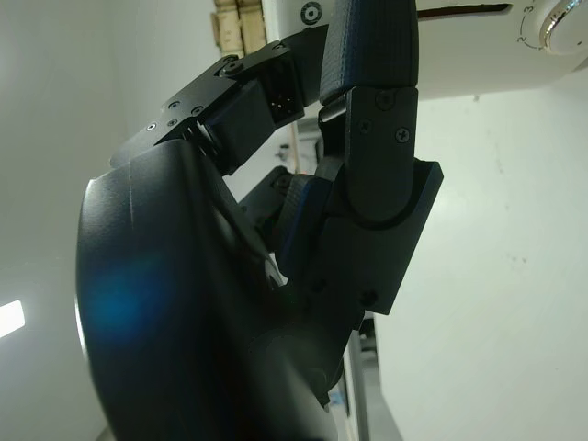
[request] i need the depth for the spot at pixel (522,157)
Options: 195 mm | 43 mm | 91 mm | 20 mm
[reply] 195 mm
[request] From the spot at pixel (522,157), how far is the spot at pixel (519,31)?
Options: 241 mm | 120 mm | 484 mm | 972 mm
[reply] 120 mm
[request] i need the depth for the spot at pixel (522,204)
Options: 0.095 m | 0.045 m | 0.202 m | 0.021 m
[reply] 0.202 m
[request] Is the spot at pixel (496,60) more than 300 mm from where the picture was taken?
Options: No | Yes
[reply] No
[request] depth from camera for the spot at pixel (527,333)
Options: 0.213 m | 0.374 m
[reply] 0.213 m
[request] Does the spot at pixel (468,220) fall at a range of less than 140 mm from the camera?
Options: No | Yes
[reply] No
